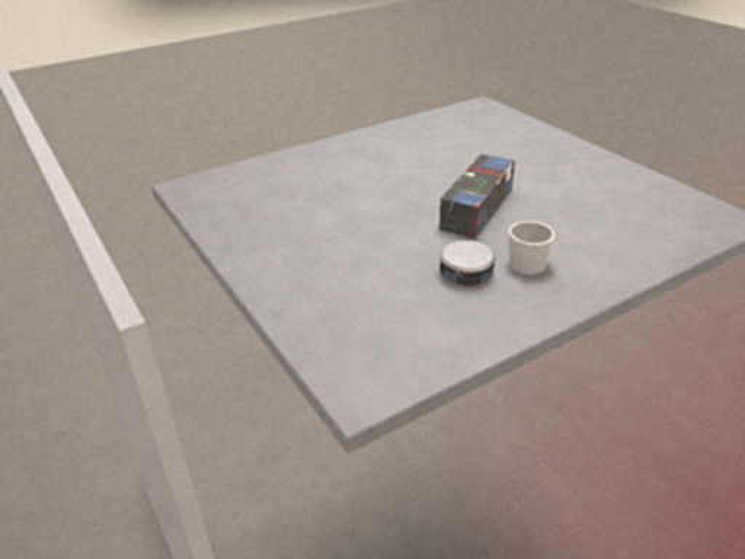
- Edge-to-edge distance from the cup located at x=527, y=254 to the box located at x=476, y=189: 2.8 in
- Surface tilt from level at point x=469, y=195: 1°
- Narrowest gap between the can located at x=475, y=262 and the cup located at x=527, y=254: 1.0 in
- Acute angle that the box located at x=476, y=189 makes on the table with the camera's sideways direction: 62°
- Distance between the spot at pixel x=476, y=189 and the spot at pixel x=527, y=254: 7.0 in
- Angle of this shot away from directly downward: 54°
